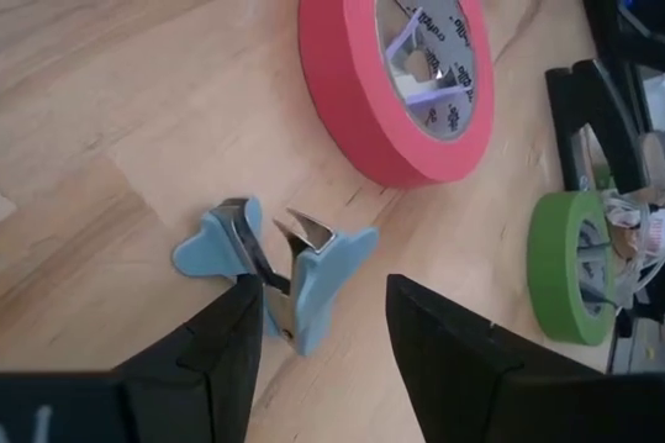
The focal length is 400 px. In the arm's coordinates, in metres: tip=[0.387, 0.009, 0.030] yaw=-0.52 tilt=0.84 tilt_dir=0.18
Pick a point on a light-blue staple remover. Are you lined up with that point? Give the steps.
Light-blue staple remover: pixel (306, 278)
Where the gripper would land, going straight down: (327, 295)
Gap right in the picture ≈ -0.014 m
Gap up in the picture ≈ 0.004 m
Picture right, in the arm's axes = (cos(yaw), sin(yaw)) = (cos(-0.52), sin(-0.52)) = (0.868, -0.497)
Picture up, in the arm's axes = (-sin(yaw), cos(yaw)) = (0.497, 0.868)
Move = gap right · picture right + gap up · picture up = -0.014 · (0.868, -0.497) + 0.004 · (0.497, 0.868) = (-0.010, 0.010) m
New position = tip + move = (0.387, 0.009) + (-0.010, 0.010) = (0.377, 0.019) m
Length of the move = √((-0.010)² + 0.010²) = 0.014 m
Lined up (within 0.02 m)? 0.014 < 0.02, so yes
